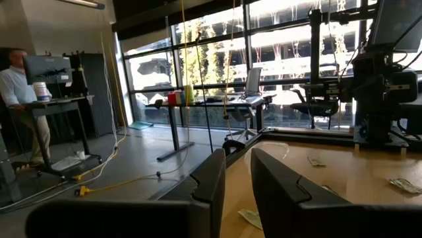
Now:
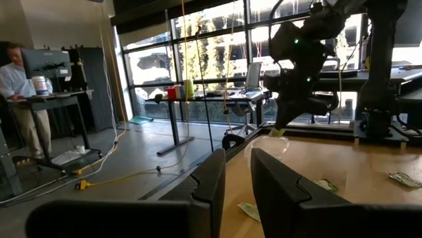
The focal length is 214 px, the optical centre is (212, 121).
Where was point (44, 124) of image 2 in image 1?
[44, 130]
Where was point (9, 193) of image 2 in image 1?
[8, 199]
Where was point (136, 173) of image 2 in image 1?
[136, 179]
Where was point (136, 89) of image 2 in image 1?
[137, 94]
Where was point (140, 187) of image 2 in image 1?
[140, 193]
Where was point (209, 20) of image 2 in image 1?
[209, 26]
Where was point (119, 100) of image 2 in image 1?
[120, 105]
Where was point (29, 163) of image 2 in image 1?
[28, 169]
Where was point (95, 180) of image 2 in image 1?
[95, 186]
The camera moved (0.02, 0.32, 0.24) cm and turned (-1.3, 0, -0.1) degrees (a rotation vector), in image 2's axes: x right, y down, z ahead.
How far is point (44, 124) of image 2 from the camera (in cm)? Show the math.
Match in image 1: (44, 130)
Lens distortion: small
With the camera's turn undone = (44, 130) rotated by (1.3, 0, 0.1) degrees = (44, 125)
Shift in y = 125 - 124 = 1 px, too small to triangulate
Estimated depth: about 256.3 cm
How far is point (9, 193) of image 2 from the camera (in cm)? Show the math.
Match in image 1: (8, 199)
Lens distortion: small
With the camera's turn undone = (8, 199) rotated by (1.3, 0, 0.1) degrees = (9, 193)
Shift in x = 9 - 9 = 0 px, too small to triangulate
Estimated depth: about 213.7 cm
